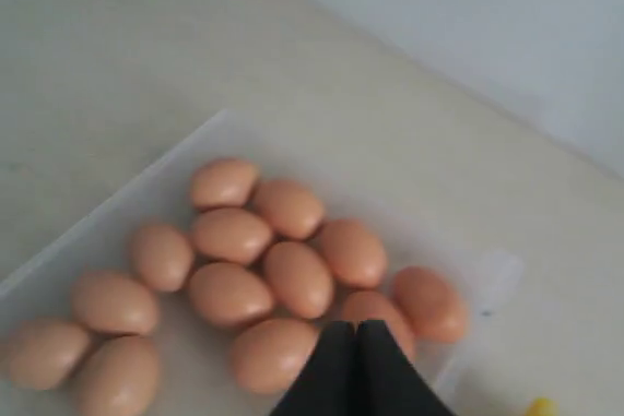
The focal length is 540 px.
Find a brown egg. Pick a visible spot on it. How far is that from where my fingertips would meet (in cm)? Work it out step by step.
Where the fingertips would meet: at (354, 363), depth ≈ 12.0 cm
Brown egg: at (120, 379), depth ≈ 30.7 cm
Forward = object depth - fingertip depth = 30.7 - 12.0 = 18.7 cm
Right of the fingertips ≈ -13.0 cm
Down from the fingertips ≈ 6.1 cm
Total distance = sqrt(forward^2 + right^2 + down^2) = sqrt(18.7^2 + (-13.0)^2 + 6.1^2) = 23.6 cm
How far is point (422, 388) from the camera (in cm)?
8.8
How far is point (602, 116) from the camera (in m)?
0.456
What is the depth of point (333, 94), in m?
0.504
